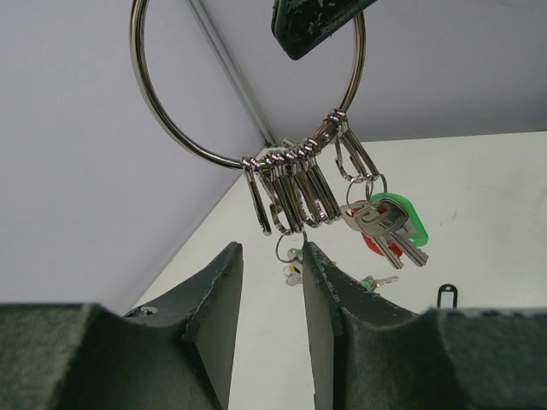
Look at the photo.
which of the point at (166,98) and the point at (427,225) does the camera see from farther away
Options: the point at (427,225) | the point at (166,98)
the point at (166,98)
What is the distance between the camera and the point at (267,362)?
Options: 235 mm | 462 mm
462 mm
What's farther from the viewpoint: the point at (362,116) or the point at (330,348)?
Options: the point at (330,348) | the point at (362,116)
the point at (362,116)
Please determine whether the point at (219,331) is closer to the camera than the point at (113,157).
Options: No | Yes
Yes
